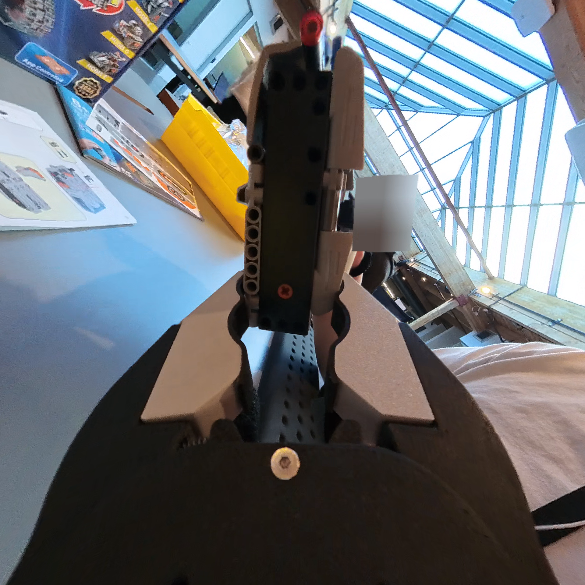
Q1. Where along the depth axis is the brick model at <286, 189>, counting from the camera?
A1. Around 9.7 cm.

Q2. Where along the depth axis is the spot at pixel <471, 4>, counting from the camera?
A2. Around 384.5 cm.

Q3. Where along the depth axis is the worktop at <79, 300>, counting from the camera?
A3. Around 16.2 cm.

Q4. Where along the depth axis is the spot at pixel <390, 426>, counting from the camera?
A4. Around 6.1 cm.

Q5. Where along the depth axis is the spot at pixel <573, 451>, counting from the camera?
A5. Around 20.8 cm.

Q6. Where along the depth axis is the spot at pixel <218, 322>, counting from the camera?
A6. Around 9.3 cm.

